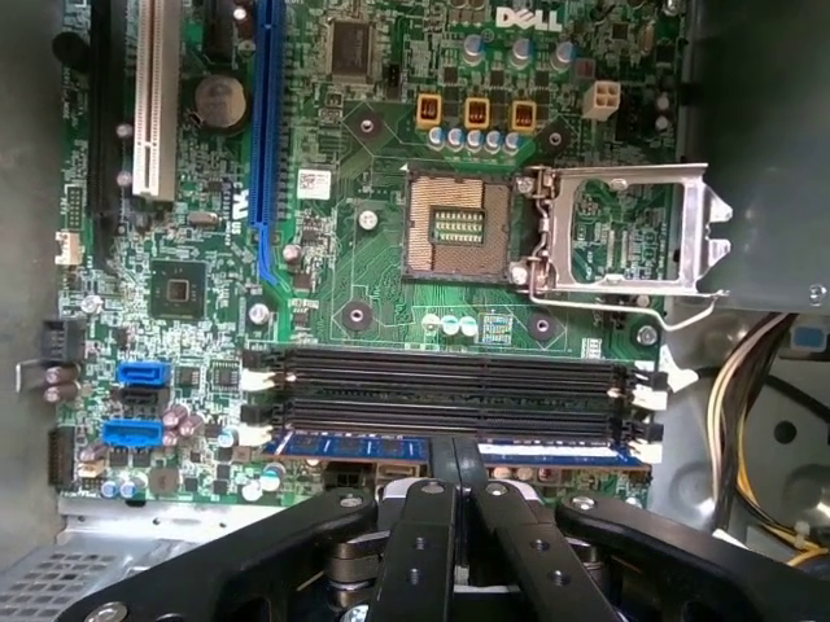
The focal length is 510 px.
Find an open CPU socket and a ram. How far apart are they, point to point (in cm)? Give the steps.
Open CPU socket: pixel (449, 227), depth ≈ 20.3 cm
Ram: pixel (558, 454), depth ≈ 18.4 cm
Offset across the image ≈ 9.3 cm
Depth offset = 20.3 − 18.4 = 1.9 cm
Straight-line distance = √(offset across the image² + depth offset²) = √(9.3² + 1.9²) = 9.5 cm
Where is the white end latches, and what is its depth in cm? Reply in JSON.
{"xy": [649, 451], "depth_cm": 19.3}
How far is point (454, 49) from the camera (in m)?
0.200
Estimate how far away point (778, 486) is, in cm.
22.4
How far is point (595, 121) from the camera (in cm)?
20.3
